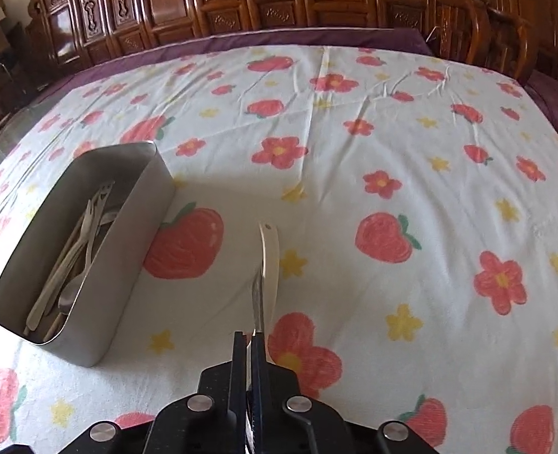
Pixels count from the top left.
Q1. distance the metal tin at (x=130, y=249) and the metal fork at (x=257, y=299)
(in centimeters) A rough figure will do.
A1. Around 11 centimeters.

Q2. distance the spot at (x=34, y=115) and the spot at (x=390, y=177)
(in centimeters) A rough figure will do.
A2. Around 93 centimeters.

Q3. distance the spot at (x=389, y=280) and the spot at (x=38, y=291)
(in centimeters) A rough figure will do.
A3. Around 32 centimeters.

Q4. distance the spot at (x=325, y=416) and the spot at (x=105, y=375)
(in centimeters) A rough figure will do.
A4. Around 19 centimeters.

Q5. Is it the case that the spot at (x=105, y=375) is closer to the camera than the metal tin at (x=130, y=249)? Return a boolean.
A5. True

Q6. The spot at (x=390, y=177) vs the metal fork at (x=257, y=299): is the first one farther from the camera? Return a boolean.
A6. True

